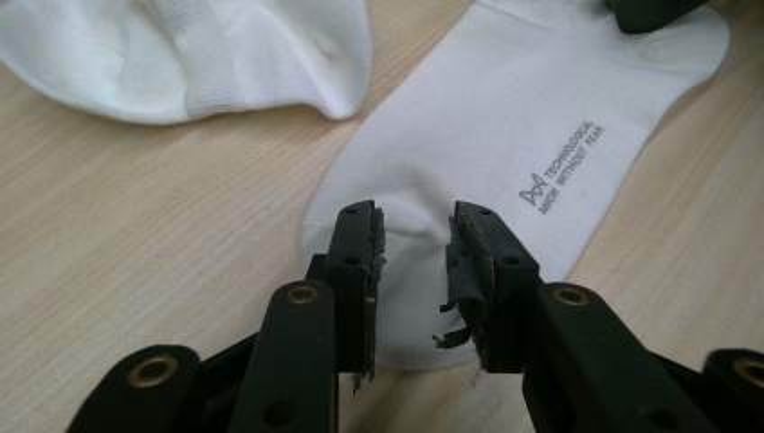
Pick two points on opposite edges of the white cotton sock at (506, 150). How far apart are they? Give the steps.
True size ~ 8.3 cm
Edge pixels: (419, 69), (592, 229)
Apparent size = sqrt((592 - 419)**2 + (229 - 69)**2) = 236 px
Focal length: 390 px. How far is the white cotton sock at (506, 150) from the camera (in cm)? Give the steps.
Distance from the camera = focal length * true size / apparent size = 390 * 8.3 / 236 = 13.7 cm
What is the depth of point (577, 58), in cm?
15.4
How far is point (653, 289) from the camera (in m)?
0.119
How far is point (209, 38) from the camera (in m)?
0.130
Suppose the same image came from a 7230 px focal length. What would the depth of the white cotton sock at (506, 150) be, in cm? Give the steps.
Distance from the camera = focal length * true size / apparent size = 7230 * 8.3 / 236 = 254.3 cm
